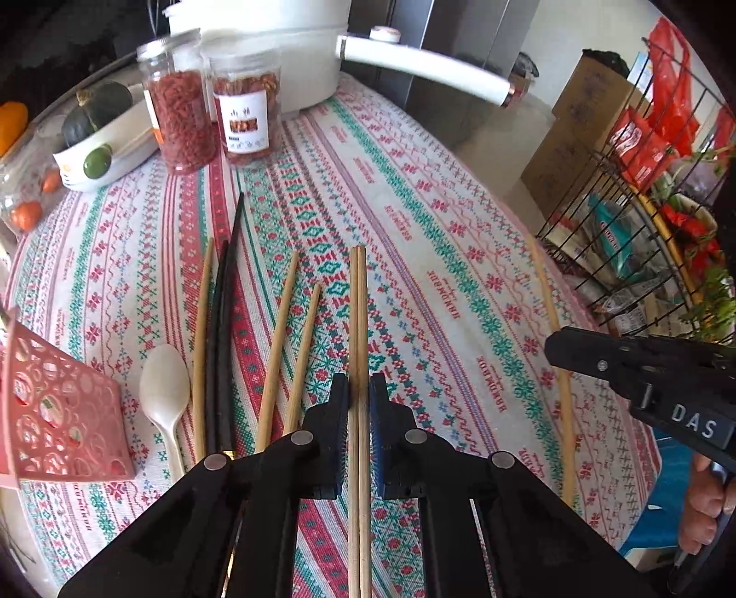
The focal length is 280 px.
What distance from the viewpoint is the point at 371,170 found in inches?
9.69

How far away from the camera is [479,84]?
8.81 inches

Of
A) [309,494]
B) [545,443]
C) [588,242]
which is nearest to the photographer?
[309,494]

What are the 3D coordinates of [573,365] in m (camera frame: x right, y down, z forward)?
(0.124, 0.032, 0.127)

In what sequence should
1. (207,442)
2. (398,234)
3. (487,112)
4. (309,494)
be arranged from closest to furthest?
(309,494) < (207,442) < (398,234) < (487,112)

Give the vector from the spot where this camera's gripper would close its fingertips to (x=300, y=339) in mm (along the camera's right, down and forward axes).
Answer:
(-35, -17, 36)

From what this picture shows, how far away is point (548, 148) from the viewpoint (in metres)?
0.689

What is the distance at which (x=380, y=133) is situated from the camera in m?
0.282

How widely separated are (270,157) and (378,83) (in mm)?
338

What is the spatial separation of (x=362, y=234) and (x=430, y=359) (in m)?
0.104

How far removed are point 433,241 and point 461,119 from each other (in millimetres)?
755

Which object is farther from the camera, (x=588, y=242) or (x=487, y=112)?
(x=487, y=112)

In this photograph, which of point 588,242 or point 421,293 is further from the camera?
point 588,242

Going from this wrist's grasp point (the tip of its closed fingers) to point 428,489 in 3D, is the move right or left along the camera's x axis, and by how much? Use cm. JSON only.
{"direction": "right", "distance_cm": 1.7}

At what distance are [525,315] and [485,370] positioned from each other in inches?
2.48

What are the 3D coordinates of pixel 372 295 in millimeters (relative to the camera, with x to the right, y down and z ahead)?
(8, -10, 186)

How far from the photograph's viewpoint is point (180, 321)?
0.523 ft

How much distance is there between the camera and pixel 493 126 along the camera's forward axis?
1090 millimetres

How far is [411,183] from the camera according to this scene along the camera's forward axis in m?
0.245

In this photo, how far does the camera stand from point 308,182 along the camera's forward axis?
8.98 inches

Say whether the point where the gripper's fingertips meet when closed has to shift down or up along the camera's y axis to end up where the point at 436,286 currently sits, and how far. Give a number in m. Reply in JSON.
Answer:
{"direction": "up", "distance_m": 0.052}

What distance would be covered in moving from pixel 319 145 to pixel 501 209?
200 mm

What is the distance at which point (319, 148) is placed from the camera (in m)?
0.253

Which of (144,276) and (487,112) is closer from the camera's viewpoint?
(144,276)

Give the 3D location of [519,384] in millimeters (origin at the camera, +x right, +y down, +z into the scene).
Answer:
(110, 51, 168)

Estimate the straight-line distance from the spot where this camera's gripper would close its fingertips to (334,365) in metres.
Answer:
0.035

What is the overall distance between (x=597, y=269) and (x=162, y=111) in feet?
1.622
